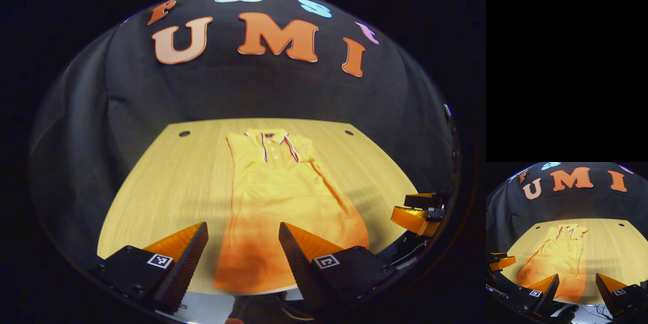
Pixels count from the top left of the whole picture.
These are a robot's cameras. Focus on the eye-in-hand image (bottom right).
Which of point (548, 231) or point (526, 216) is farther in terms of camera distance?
point (526, 216)

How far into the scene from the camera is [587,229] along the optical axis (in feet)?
1.573

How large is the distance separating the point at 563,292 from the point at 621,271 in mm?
226

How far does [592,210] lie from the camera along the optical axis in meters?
0.581

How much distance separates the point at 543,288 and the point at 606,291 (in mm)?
91

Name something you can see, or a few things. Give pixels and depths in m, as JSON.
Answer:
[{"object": "table", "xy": [622, 252], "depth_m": 0.264}]

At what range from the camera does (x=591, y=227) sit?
1.694 feet

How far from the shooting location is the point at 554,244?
0.405 m

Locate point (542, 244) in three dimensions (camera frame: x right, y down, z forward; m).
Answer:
(-0.146, 0.006, 0.421)

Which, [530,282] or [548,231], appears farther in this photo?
[548,231]

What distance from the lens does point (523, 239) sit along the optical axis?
56.3cm

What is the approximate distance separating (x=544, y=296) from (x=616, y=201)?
0.765 metres

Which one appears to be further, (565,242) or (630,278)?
(565,242)

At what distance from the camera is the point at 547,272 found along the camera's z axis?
0.259m

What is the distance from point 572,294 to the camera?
17.5 centimetres

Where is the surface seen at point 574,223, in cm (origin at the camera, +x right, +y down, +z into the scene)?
(6.2, -19.3, 61.4)

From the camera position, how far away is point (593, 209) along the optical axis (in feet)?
1.872

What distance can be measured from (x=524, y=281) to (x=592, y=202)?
76.9 cm
